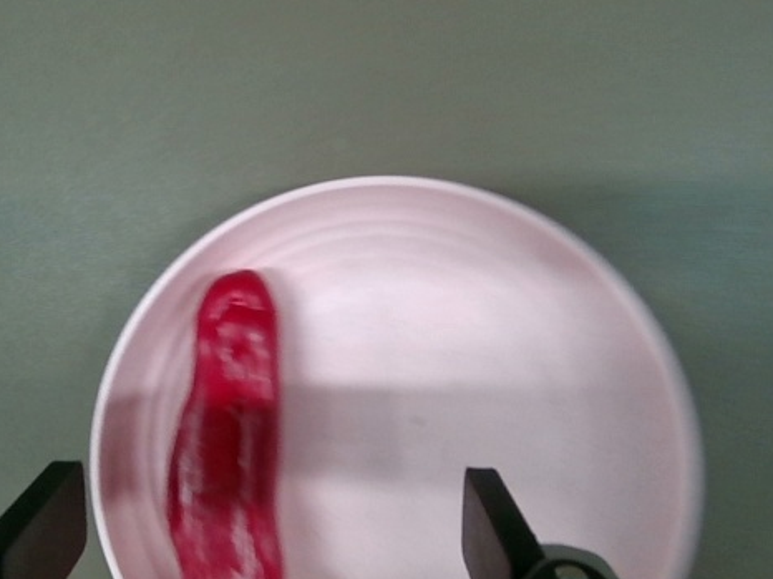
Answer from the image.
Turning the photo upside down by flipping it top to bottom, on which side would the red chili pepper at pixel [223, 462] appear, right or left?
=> Left.
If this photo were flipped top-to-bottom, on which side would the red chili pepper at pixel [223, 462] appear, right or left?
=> Left.
